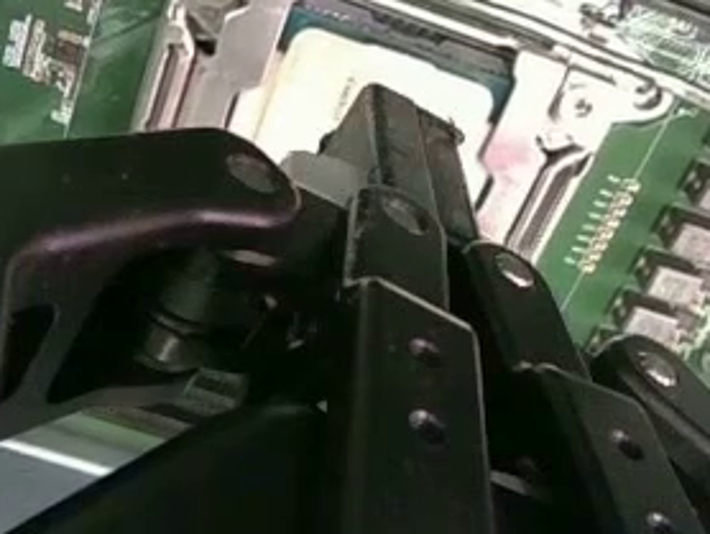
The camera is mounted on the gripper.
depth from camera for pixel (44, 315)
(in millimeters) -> About 90mm.
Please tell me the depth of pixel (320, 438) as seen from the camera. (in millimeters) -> About 85mm.
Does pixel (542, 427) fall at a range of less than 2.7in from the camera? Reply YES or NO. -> NO.
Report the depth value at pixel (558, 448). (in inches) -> About 3.8in.
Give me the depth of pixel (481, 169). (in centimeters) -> About 19.4cm.
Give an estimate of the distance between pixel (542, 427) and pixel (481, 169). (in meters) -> About 0.101m.
